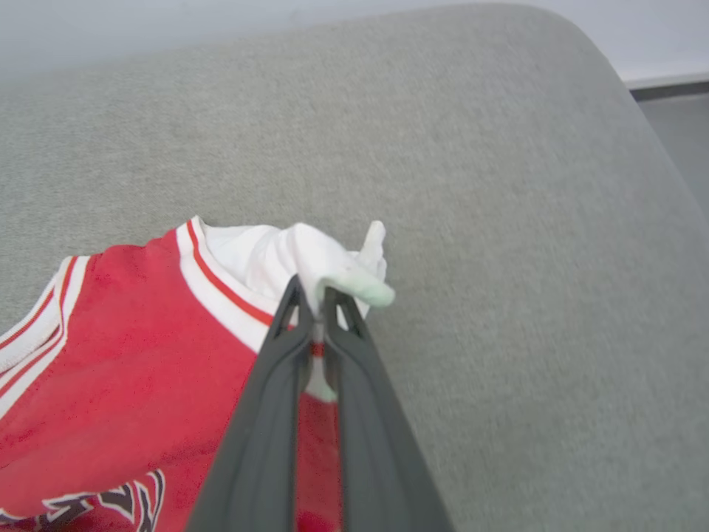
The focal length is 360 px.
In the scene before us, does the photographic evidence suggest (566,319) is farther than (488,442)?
Yes

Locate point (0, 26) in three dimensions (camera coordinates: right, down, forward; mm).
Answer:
(-405, -277, 347)

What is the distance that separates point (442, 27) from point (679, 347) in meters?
0.279

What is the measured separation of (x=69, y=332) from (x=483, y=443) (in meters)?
0.220

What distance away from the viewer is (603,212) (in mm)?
242

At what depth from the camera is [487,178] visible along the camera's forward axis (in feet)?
0.792

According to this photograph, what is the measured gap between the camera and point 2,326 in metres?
0.187

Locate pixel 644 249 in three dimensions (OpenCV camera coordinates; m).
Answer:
(0.176, -0.010, 0.236)

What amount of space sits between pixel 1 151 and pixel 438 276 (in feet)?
1.084

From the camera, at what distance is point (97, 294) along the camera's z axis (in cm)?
17.8

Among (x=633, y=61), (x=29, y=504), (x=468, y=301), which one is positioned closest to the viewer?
(x=29, y=504)

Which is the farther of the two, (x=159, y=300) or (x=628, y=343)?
(x=628, y=343)

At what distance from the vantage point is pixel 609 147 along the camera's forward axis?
263mm

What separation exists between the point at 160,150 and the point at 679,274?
341 mm

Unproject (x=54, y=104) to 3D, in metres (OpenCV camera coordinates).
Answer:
(-0.244, -0.132, 0.259)

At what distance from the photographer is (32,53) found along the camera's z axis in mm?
383

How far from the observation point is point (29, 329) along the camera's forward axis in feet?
0.582

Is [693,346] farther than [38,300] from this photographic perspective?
Yes

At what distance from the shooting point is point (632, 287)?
8.87 inches

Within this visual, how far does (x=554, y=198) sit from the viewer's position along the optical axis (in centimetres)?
24.1

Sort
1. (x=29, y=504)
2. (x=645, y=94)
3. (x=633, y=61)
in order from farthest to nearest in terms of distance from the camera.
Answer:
(x=645, y=94)
(x=633, y=61)
(x=29, y=504)

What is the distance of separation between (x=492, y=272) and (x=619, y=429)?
0.331 ft

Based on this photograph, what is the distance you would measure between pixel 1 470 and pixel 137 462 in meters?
0.067
